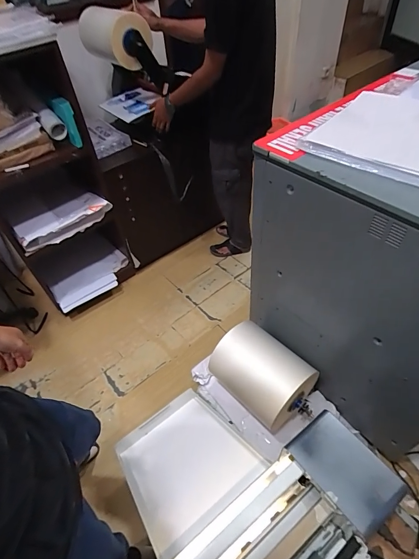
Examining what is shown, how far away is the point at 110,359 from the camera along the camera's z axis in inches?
65.84

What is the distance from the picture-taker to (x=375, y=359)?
3.217ft

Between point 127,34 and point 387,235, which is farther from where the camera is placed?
point 127,34

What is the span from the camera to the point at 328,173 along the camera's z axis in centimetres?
77.4

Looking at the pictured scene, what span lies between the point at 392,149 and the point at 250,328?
30.18 inches

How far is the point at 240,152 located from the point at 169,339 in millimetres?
1007

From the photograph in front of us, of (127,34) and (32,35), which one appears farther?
(127,34)

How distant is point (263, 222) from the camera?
1.07 m

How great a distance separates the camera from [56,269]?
2.03 meters

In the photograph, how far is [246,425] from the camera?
131.2 cm

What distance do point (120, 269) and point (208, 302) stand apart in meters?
0.58

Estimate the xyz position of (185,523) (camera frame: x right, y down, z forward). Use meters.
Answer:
(-0.064, 0.635, 0.818)

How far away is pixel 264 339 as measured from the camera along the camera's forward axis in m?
1.27

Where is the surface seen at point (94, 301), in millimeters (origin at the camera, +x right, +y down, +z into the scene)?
(-690, 134, 1932)

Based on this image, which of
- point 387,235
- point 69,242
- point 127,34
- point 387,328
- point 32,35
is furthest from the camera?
point 69,242

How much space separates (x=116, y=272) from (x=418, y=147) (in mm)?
1590

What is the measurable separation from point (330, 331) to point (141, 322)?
1.10m

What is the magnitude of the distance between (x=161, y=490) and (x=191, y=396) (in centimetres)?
34.9

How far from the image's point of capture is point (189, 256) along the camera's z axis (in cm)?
221.1

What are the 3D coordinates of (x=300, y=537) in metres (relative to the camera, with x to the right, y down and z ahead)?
(0.178, 0.509, 0.621)

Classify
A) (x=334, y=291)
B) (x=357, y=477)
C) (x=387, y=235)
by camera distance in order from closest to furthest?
1. (x=357, y=477)
2. (x=387, y=235)
3. (x=334, y=291)

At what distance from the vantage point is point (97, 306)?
1960 millimetres

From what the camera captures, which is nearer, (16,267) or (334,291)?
(334,291)
